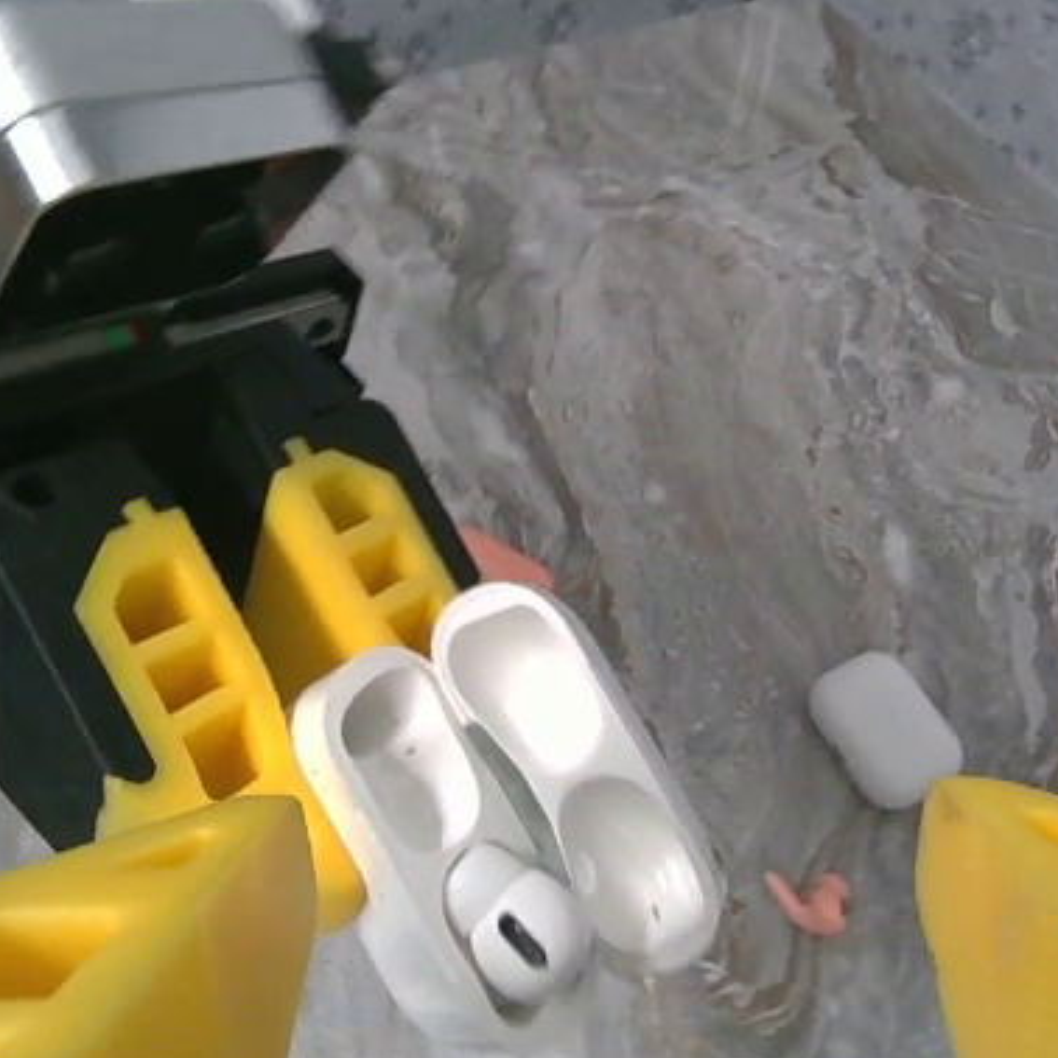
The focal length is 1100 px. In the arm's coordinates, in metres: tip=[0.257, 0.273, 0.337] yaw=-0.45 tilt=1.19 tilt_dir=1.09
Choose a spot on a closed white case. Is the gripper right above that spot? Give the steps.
Closed white case: pixel (885, 731)
Where the gripper would land: (573, 1032)
Offset right in the picture ~ 0.130 m
Offset up in the picture ~ 0.158 m
Picture right, in the arm's axes = (cos(yaw), sin(yaw)) = (cos(-0.45), sin(-0.45)) = (0.900, -0.435)
Picture up, in the arm's axes = (-sin(yaw), cos(yaw)) = (0.435, 0.900)
Move = offset right * picture right + offset up * picture up = 0.130 * (0.900, -0.435) + 0.158 * (0.435, 0.900) = (0.186, 0.086) m
New position = tip + move = (0.257, 0.273) + (0.186, 0.086) = (0.443, 0.359) m
Distance to move = sqrt(0.186**2 + 0.086**2) = 0.205 m
Lined up (within 0.02 m)? 0.205 >= 0.02, so no
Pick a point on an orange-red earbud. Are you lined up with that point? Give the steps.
Orange-red earbud: pixel (810, 902)
Where the gripper would land: (573, 1032)
Offset right in the picture ~ 0.097 m
Offset up in the picture ~ 0.099 m
Picture right, in the arm's axes = (cos(yaw), sin(yaw)) = (cos(-0.45), sin(-0.45)) = (0.900, -0.435)
Picture up, in the arm's axes = (-sin(yaw), cos(yaw)) = (0.435, 0.900)
Move = offset right * picture right + offset up * picture up = 0.097 * (0.900, -0.435) + 0.099 * (0.435, 0.900) = (0.130, 0.047) m
New position = tip + move = (0.257, 0.273) + (0.130, 0.047) = (0.387, 0.320) m
Distance to move = sqrt(0.130**2 + 0.047**2) = 0.138 m
Lined up (within 0.02 m)? 0.138 >= 0.02, so no
